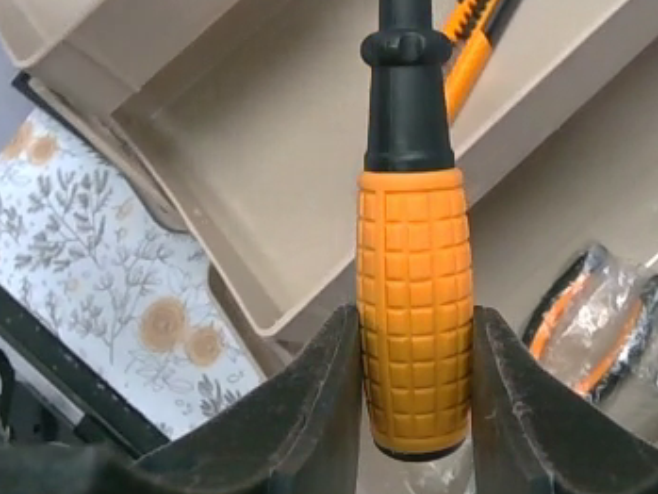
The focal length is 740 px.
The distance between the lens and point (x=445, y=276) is 13.0 centimetres.
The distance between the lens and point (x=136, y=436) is 52.4 centimetres.
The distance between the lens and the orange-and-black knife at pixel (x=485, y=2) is 33.2 centimetres.
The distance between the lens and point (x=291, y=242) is 33.7 centimetres.
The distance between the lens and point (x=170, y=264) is 55.8 centimetres.
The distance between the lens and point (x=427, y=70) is 12.8 centimetres.
